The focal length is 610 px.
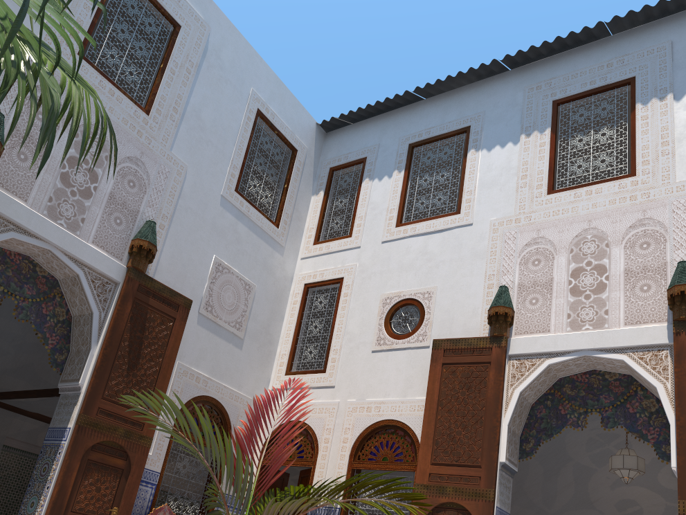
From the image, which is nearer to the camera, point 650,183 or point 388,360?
point 650,183

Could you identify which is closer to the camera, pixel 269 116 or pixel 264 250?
pixel 264 250

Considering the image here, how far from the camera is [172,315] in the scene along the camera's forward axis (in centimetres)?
466

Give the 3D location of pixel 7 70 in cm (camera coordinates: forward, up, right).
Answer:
(246, 70, -128)

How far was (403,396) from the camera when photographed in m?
4.70

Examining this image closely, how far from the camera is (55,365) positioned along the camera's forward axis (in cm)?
421

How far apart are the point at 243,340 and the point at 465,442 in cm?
225

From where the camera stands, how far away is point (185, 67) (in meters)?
5.42

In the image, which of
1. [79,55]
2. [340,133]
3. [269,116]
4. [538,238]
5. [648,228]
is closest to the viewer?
[79,55]

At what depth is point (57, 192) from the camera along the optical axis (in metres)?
4.19

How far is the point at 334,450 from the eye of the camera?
15.7ft

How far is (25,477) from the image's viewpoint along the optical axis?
6.23 meters

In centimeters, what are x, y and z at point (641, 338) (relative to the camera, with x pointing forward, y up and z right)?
(392, -53, 195)

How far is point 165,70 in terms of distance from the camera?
5230mm

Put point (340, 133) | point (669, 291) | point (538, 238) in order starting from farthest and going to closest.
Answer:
point (340, 133)
point (538, 238)
point (669, 291)

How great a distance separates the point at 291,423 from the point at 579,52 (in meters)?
4.01

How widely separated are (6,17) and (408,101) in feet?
15.5

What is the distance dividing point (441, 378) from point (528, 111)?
2545 millimetres

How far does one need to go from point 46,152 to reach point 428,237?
3.39 metres

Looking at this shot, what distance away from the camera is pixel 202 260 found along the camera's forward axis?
17.0 ft

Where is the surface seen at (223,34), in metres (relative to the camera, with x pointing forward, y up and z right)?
(5.92, 2.00, -1.08)

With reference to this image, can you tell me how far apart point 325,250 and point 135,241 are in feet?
6.72

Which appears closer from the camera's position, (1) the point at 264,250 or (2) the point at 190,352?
(2) the point at 190,352
